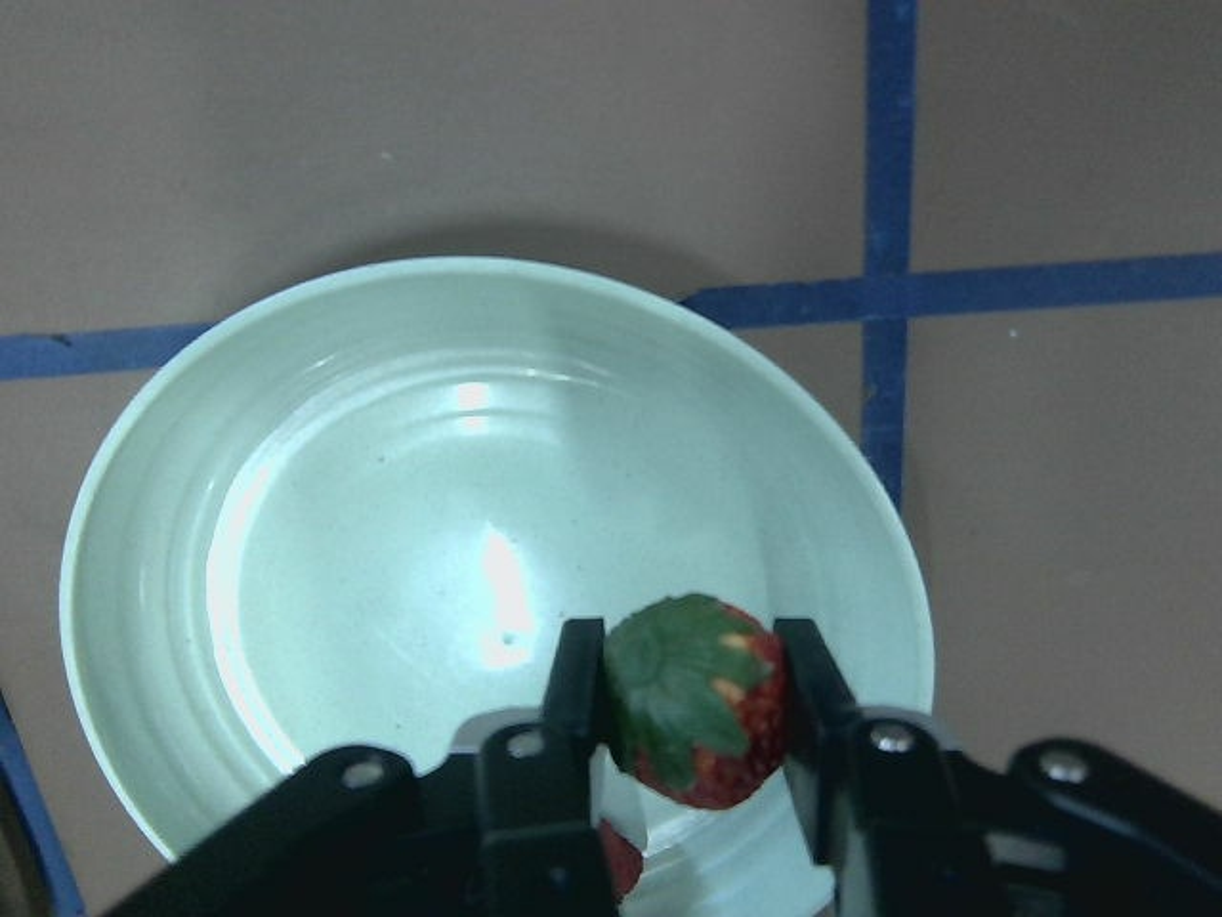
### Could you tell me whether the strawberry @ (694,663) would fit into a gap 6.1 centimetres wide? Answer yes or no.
Yes.

